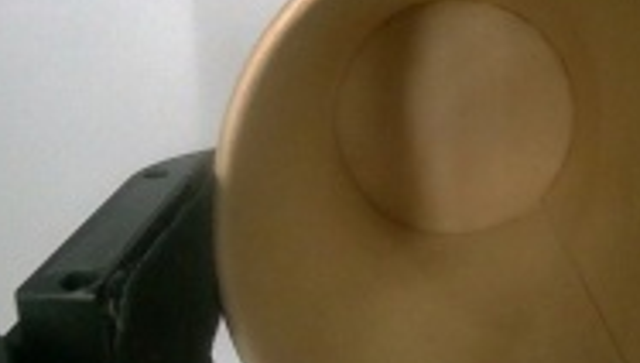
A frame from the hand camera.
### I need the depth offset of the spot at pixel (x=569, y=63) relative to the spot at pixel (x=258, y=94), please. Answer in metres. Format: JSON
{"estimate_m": 0.063}

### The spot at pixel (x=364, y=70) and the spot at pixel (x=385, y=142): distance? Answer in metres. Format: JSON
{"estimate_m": 0.017}

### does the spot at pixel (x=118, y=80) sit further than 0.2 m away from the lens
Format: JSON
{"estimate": true}

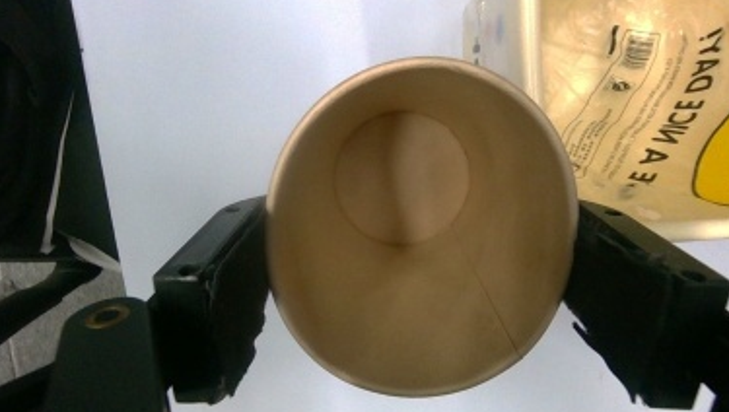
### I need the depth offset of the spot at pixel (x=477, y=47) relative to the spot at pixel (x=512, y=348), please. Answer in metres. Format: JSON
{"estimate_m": 0.160}

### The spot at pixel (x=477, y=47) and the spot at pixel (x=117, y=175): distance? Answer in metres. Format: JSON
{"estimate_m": 0.275}

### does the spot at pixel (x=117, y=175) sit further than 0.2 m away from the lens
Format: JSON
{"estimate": true}

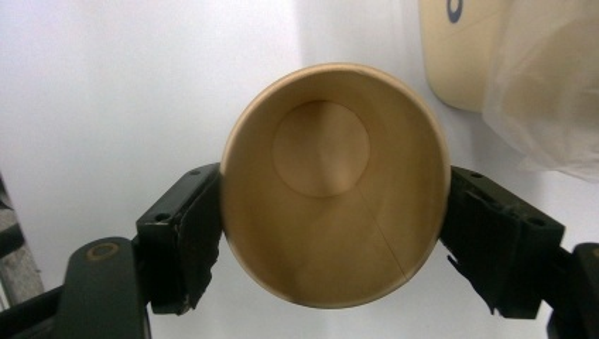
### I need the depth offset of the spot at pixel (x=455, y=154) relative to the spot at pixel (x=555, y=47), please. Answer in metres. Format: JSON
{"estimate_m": 0.113}

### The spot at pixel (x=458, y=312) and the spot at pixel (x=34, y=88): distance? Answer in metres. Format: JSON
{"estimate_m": 0.311}

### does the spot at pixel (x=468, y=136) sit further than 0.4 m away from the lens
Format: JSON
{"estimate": false}

